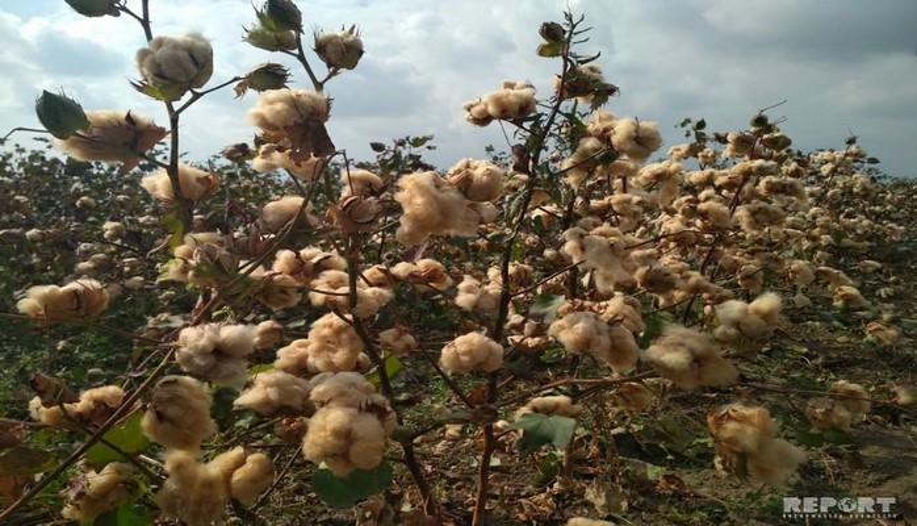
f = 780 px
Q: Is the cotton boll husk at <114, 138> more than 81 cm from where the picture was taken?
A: no
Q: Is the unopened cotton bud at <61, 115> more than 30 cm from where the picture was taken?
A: yes
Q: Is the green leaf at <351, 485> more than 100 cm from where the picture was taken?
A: no
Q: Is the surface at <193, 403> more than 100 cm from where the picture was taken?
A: no
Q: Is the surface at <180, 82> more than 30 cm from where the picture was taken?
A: yes
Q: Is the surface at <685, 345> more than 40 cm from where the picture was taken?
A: yes
